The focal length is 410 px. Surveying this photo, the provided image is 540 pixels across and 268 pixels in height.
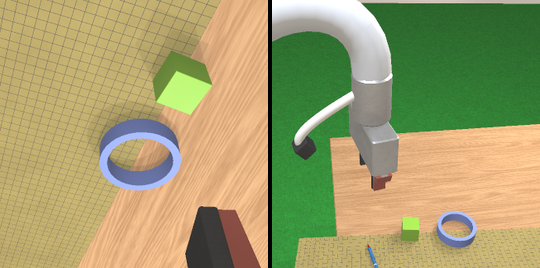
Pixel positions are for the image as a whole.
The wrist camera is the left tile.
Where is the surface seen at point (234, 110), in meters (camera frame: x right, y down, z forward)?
(0.110, -0.026, 0.460)

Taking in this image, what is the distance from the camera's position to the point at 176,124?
469mm

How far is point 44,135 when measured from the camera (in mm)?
470

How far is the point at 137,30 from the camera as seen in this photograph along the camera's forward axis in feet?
1.279

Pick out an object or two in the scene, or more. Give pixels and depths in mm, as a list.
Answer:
- cube [181, 83]: 385 mm

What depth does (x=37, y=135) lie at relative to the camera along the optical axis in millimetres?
469

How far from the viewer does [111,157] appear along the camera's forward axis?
498 millimetres

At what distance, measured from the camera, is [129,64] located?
0.414 meters

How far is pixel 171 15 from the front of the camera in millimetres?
382

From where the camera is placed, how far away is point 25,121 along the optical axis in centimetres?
45.4

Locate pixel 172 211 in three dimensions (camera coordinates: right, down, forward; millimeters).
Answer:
(52, 106, 570)

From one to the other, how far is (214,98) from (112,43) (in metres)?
0.129
